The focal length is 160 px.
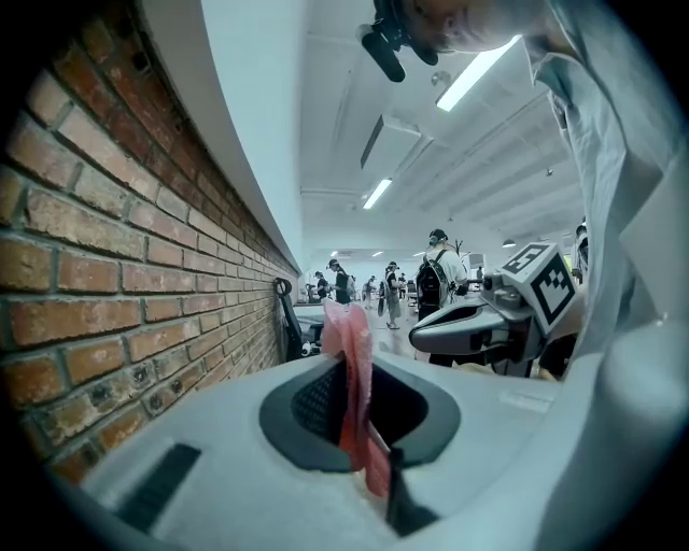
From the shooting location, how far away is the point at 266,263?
1.165 m

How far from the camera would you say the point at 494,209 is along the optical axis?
372.5 cm

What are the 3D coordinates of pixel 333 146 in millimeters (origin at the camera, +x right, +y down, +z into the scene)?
(-234, -2043, 2213)

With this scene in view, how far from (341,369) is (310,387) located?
0.027 m

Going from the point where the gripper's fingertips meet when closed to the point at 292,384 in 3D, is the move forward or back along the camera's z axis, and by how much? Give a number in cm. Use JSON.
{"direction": "back", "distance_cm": 4.5}

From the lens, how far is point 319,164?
100.22 inches

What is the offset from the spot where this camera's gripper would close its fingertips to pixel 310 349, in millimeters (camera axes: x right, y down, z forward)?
(-374, 689, 1383)

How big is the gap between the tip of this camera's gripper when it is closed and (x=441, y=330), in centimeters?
10.6

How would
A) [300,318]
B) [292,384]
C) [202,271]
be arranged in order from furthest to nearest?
1. [300,318]
2. [202,271]
3. [292,384]

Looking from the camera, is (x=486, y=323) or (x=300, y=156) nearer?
(x=486, y=323)

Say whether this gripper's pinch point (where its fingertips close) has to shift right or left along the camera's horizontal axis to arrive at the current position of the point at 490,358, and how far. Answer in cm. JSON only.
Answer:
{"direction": "right", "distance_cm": 16.2}

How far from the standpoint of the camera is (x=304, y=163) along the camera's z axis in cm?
249.2

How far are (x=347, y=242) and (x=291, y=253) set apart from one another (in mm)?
2755

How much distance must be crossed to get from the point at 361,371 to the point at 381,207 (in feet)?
15.667

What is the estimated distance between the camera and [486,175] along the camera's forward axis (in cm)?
273.7

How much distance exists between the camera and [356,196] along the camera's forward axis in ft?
10.618

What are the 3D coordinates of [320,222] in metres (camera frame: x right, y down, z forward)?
(-0.740, -1.396, 4.223)

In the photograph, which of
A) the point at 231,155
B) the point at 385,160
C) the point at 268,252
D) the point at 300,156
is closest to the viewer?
the point at 231,155

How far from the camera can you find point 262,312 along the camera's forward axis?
99.9cm

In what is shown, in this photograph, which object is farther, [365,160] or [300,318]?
[365,160]

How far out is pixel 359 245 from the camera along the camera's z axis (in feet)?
14.224

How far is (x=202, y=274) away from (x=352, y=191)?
3.249 meters

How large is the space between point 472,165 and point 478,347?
4196mm

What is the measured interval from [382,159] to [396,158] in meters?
0.206

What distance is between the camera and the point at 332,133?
1971 mm

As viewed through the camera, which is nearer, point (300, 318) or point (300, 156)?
point (300, 318)

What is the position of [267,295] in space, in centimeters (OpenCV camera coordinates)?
(-61.7, 16.6, 116.9)
